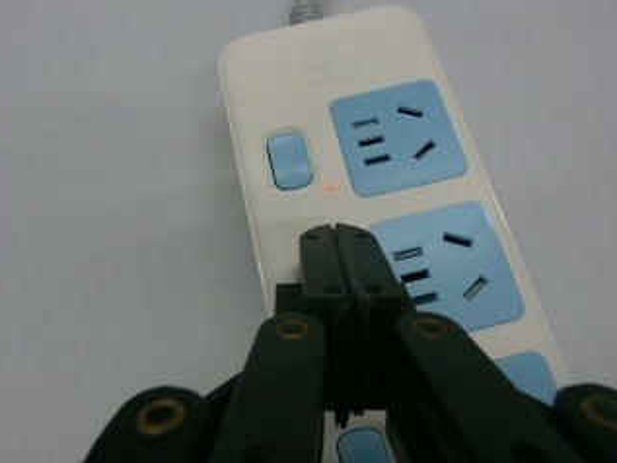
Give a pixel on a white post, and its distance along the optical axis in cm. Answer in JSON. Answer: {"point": null, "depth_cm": null}
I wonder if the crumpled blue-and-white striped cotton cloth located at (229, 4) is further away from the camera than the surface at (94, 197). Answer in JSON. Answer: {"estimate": null}
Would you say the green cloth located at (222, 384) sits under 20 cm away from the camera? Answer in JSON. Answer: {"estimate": null}
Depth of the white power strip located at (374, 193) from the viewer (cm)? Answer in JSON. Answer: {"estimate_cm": 12.0}
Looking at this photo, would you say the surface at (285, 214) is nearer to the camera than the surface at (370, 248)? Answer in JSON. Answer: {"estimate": false}
